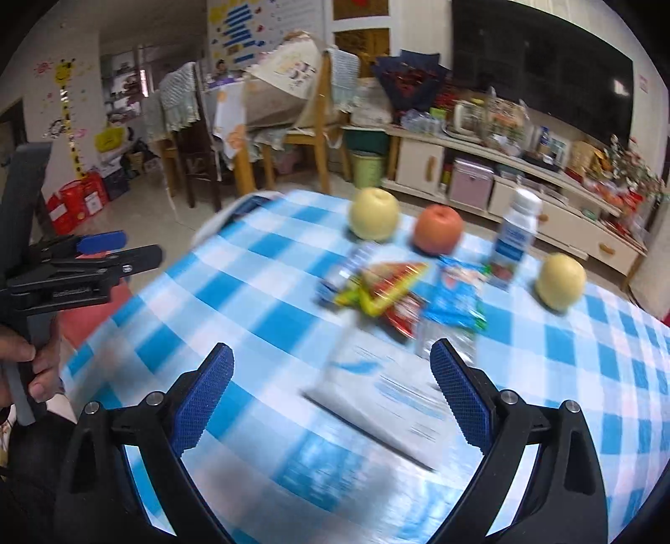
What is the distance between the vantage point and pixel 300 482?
152 mm

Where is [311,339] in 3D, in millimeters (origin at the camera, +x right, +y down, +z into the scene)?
(-20, 69, 262)

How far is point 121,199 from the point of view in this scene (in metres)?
2.034

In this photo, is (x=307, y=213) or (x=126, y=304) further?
(x=307, y=213)

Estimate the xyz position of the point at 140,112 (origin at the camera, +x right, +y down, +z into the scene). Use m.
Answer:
(-2.922, -2.465, 2.525)

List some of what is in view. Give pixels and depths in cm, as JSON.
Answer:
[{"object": "blue checked tablecloth", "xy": [251, 301], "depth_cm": 30.2}, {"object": "orange-red apple", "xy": [438, 230], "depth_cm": 33.1}, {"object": "red-yellow snack wrapper", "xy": [385, 285], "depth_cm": 24.5}, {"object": "small bottle", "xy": [515, 239], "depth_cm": 25.8}, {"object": "white flat packet", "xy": [385, 402], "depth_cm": 19.1}, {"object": "blue wrapper", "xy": [457, 297], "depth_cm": 26.9}]

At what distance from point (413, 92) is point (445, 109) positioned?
0.224 meters

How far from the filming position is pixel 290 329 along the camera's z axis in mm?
272

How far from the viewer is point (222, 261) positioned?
14.28 inches

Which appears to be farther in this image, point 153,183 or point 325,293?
point 153,183

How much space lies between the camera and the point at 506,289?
30.0 centimetres

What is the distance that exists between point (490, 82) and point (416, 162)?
713 mm

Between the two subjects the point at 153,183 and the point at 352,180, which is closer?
the point at 352,180

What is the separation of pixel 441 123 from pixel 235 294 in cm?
136.6

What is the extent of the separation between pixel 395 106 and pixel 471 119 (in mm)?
441

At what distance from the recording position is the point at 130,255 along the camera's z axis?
14.0 centimetres

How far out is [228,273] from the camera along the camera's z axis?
342 mm

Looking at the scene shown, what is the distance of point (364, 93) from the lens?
51.28 inches
